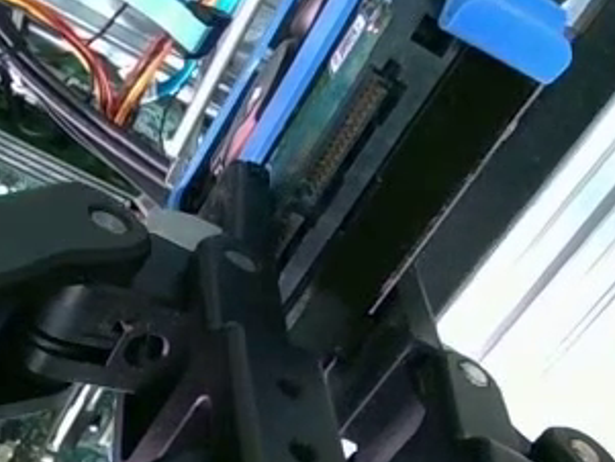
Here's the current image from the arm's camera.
camera to point [352, 360] distance pls

That's 14.2 cm.

Could you estimate how far the disk near [379, 80] is from the camera?

Approximately 13.3 cm.

how far the disk near [379, 80] from point [483, 348]

Estimated: 38.8 cm.

